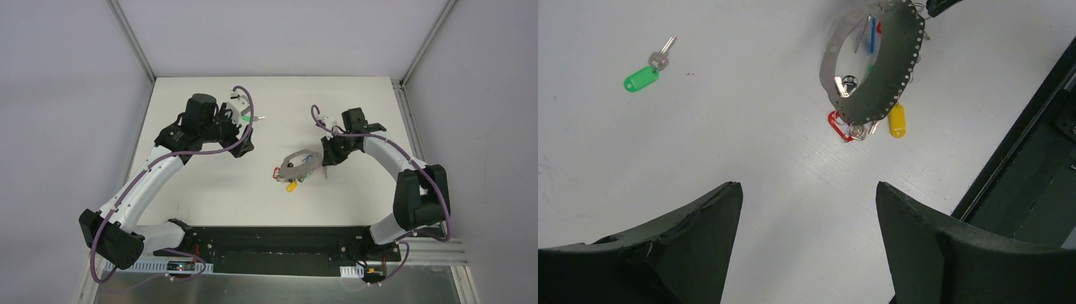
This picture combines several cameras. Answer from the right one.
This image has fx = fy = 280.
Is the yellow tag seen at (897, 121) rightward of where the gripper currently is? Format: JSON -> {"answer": true}
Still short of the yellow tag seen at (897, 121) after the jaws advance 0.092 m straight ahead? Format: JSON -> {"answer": true}
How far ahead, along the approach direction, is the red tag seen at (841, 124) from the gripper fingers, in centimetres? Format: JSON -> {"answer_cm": 19.6}
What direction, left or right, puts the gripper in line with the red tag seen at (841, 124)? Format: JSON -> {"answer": "right"}
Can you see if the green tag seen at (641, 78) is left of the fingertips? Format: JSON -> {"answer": true}
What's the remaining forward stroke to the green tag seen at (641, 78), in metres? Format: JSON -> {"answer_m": 0.233}
